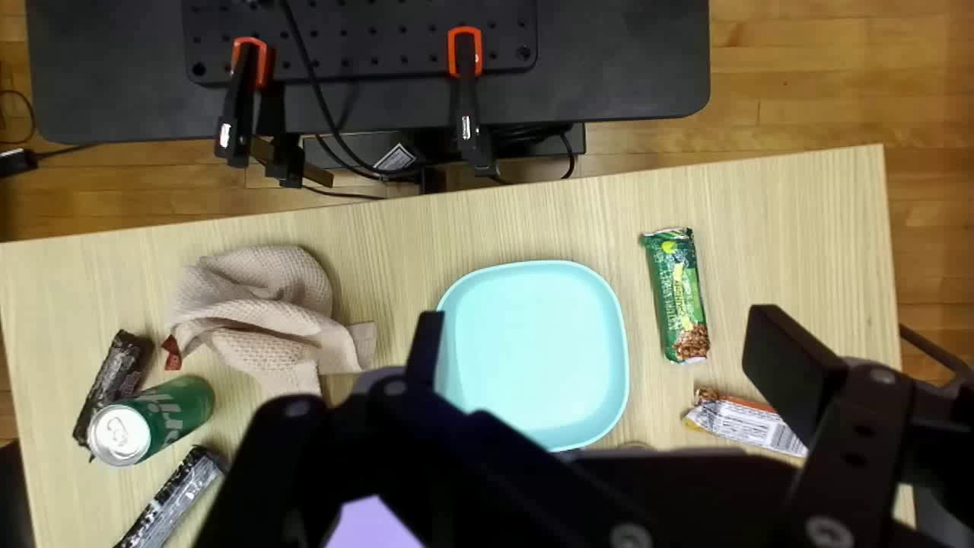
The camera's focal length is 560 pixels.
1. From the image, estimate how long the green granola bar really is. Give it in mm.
about 131 mm
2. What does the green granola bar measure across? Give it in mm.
about 43 mm
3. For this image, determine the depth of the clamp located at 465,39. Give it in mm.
about 482 mm
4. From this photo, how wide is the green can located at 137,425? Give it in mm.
about 52 mm
